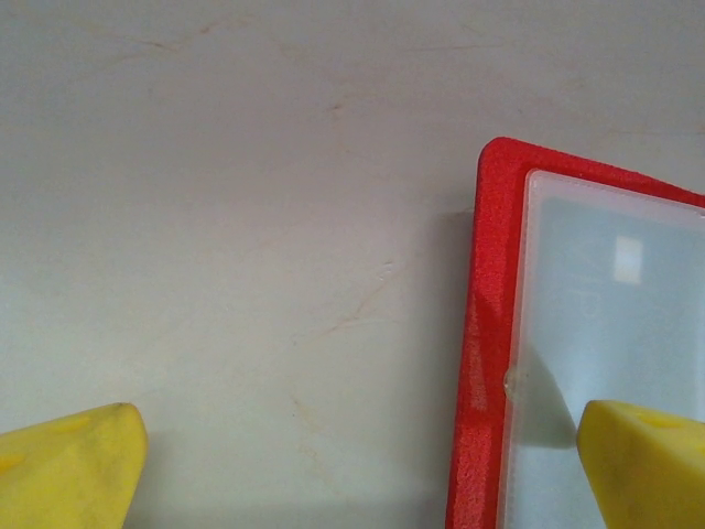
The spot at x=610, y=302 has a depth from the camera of 0.112 m.
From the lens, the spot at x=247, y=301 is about 0.111 m away.
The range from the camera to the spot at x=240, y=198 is 0.115 m.
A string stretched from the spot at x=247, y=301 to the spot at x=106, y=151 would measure 0.055 m.
